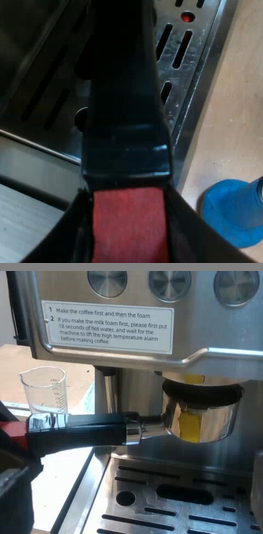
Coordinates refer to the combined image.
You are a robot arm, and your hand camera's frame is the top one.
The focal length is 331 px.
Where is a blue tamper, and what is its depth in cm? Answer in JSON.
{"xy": [241, 210], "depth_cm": 21.4}
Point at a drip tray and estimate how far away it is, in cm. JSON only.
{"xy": [192, 49], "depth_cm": 24.6}
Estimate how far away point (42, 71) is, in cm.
23.1
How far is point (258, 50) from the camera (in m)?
0.32
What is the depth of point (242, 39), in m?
0.33
